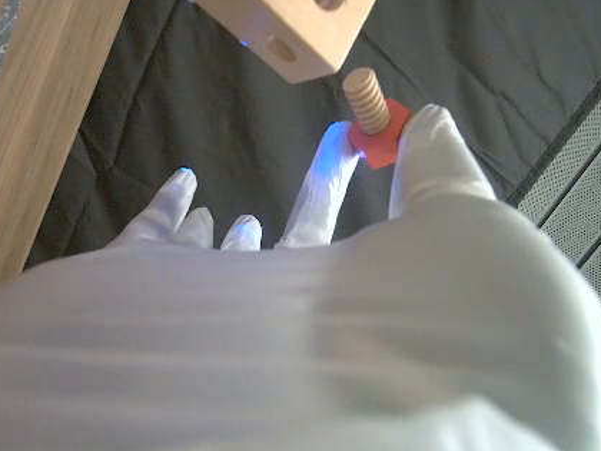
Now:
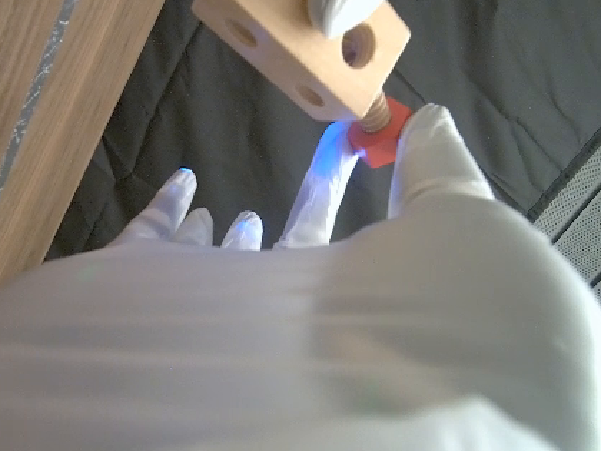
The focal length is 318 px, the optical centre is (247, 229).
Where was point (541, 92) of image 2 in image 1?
[525, 65]
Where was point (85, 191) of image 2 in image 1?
[65, 186]
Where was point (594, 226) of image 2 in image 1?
[584, 202]
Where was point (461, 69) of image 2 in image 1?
[444, 45]
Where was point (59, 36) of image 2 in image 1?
[12, 12]
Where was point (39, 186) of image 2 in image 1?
[10, 180]
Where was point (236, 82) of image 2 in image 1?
[215, 66]
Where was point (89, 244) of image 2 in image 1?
[72, 242]
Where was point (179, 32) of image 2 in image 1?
[154, 17]
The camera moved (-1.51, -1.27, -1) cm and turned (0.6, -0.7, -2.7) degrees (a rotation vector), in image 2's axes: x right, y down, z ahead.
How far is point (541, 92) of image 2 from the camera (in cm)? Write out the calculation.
Match in image 1: (525, 65)
Lens distortion: small, but non-square pixels can throw off triangulation
Depth by eye ≈ 59.7 cm
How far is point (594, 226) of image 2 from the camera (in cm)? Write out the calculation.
Match in image 1: (584, 202)
Lens distortion: small
Corrected for the turn = (584, 202) rotated by (-0.6, 0.7, 2.7) degrees = (593, 221)
Parallax in y = 221 - 226 = -5 px, too small to triangulate
Depth by eye ≈ 112.7 cm
